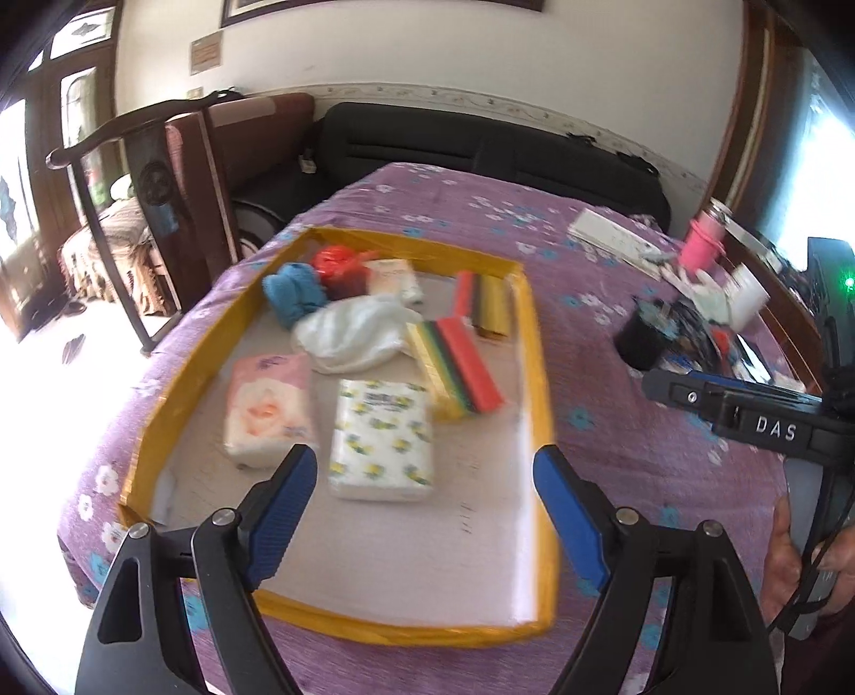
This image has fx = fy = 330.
In the photo, is the yellow-rimmed tray at column 191, row 392 further right or further left than the white cloth at column 354, row 334?
A: left
B: right
A
Hey, in this wrist-cam shot, is the pink tissue pack down or up from the blue cloth at column 295, row 293?
A: down
B: up
A
